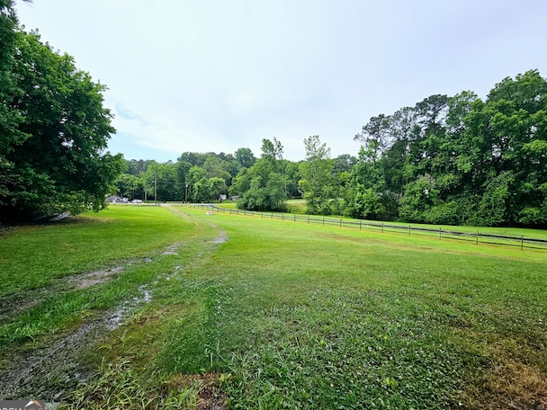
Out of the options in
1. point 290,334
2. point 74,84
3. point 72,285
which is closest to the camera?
point 290,334

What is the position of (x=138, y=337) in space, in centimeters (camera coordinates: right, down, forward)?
(-190, 186, 320)

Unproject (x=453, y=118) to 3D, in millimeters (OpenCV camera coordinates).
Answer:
(24079, -11602, 31885)

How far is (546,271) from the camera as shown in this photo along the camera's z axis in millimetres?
7448

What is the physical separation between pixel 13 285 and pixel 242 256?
5593 millimetres

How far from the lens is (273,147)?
48819mm

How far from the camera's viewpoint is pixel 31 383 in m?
2.32

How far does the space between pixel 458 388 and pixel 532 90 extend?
38.4 metres

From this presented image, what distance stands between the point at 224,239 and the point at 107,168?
385 inches

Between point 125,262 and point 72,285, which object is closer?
point 72,285

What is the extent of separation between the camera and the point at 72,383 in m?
2.36

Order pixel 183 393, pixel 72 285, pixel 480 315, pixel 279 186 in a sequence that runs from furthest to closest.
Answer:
pixel 279 186 → pixel 72 285 → pixel 480 315 → pixel 183 393

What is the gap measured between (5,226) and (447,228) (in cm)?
3276

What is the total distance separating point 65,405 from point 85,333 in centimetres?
142

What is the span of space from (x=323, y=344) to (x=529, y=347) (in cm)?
285

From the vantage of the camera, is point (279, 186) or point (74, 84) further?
point (279, 186)

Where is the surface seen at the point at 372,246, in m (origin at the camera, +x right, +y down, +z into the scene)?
(4.82, 2.04, 11.47)

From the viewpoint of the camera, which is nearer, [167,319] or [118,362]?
[118,362]

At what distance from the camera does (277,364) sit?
2738mm

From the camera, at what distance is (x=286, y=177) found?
54.4 metres

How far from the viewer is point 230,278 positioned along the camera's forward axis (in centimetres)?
588

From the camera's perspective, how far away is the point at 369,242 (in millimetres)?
13136

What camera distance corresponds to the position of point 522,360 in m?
3.00
